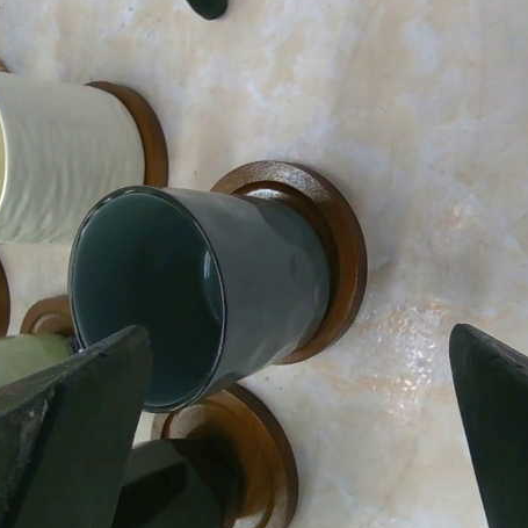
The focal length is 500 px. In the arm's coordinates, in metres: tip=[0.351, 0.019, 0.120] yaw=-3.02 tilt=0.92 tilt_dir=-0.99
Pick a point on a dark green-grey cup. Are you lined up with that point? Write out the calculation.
Dark green-grey cup: at (197, 264)
Where the gripper would land if lowered straight down: (413, 296)
Offset right in the picture ≈ -0.111 m
Offset up in the picture ≈ 0.013 m
Picture right, in the arm's axes = (cos(yaw), sin(yaw)) = (cos(-3.02), sin(-3.02)) = (-0.993, -0.121)
Picture up, in the arm's axes = (-sin(yaw), cos(yaw)) = (0.121, -0.993)
Move = offset right × picture right + offset up × picture up = -0.111 × (-0.993, -0.121) + 0.013 × (0.121, -0.993) = (0.112, 0.001) m
Goal = tip + move = (0.351, 0.019) + (0.112, 0.001) = (0.463, 0.020) m
Distance to move = √(0.112² + 0.001²) = 0.112 m
Lined up (within 0.02 m)? 0.112 ≥ 0.02, so no
